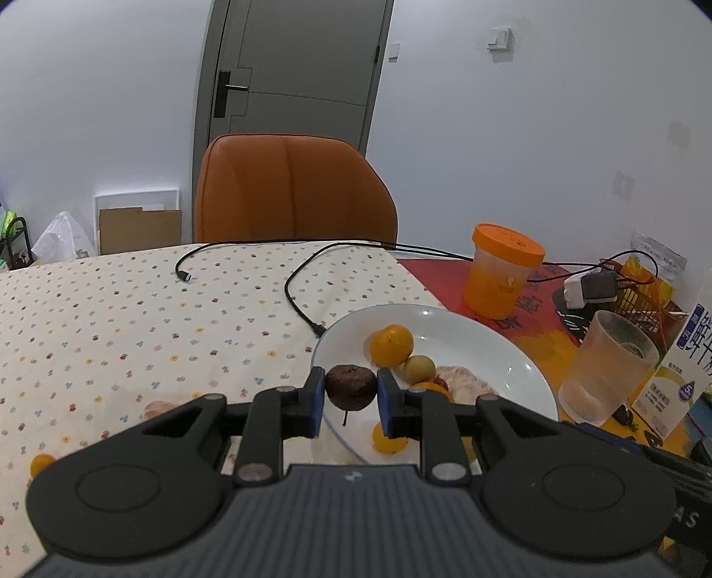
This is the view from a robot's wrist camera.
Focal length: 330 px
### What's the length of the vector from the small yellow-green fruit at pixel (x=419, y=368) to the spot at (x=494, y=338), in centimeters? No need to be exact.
Roughly 10cm.

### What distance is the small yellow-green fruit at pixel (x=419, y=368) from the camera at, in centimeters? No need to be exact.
Roughly 27cm.

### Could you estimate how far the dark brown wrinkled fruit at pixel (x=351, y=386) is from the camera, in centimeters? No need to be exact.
Roughly 13cm.

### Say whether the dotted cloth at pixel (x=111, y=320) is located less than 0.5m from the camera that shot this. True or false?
True.

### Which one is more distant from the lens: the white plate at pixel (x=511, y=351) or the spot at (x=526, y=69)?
The spot at (x=526, y=69).

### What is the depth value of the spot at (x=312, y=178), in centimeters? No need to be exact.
Roughly 67cm.

